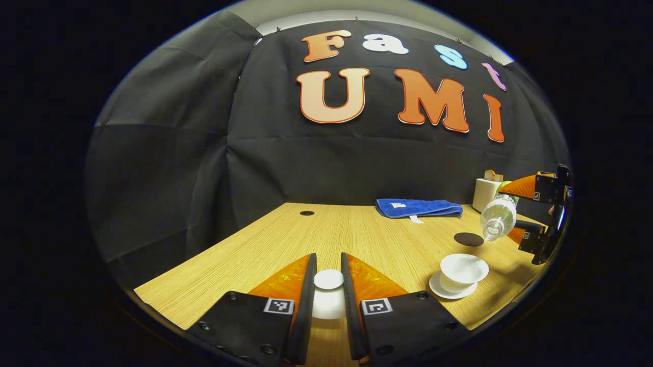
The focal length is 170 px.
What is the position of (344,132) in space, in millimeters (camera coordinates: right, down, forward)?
(71, -250, 622)

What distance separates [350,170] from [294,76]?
0.563 m

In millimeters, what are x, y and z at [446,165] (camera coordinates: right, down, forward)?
(530, -110, 576)

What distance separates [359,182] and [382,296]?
621 millimetres

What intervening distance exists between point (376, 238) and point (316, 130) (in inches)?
20.08

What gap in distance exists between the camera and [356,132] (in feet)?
2.016

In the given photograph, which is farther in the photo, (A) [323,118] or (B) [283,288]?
(A) [323,118]

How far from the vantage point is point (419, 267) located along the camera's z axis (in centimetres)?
24.6

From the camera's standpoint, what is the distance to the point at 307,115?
61.9cm

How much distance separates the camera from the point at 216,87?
42.8 cm

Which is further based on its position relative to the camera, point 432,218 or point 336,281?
point 432,218

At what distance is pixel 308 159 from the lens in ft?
2.203

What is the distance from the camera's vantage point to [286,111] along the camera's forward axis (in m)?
0.621

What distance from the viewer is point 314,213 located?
1.989 feet

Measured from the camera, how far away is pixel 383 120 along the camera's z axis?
0.582 metres

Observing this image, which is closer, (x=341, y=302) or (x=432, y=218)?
(x=341, y=302)

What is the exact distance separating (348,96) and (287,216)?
1.949 feet

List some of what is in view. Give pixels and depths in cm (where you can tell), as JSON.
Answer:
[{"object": "folded blue towel", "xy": [419, 208], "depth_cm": 56.3}, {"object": "cream-coloured box", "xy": [484, 192]}, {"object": "dark round coaster", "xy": [468, 239]}, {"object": "open white teacup", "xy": [463, 269]}, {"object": "wooden table", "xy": [265, 250], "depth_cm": 31.9}, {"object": "uncapped water bottle", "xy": [497, 217]}]
